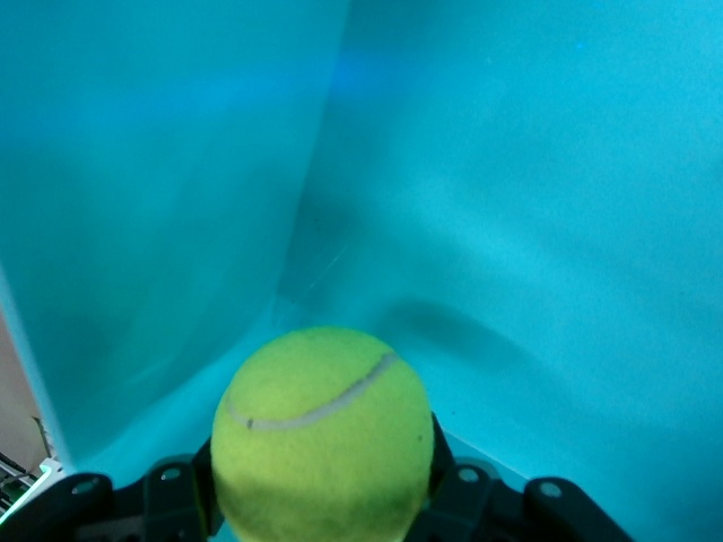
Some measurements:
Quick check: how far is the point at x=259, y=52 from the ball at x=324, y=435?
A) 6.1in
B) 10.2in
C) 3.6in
C)
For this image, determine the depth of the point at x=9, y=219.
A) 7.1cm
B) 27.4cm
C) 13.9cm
A)
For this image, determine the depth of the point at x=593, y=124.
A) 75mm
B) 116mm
B)
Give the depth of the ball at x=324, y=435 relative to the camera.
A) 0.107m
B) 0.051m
A)
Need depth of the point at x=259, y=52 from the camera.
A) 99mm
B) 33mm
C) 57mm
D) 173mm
A)
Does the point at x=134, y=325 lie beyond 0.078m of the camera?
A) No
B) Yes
B)
